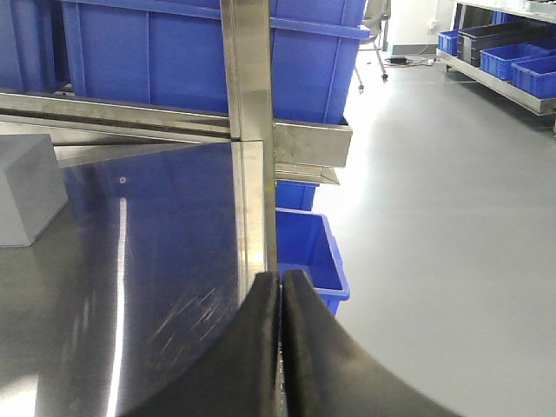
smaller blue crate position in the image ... (307, 252)
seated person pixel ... No seated person in this image
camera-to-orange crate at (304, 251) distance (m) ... No orange crate in this image
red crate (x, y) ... Not found
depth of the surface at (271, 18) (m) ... 0.63
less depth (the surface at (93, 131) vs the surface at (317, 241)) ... surface at (93, 131)
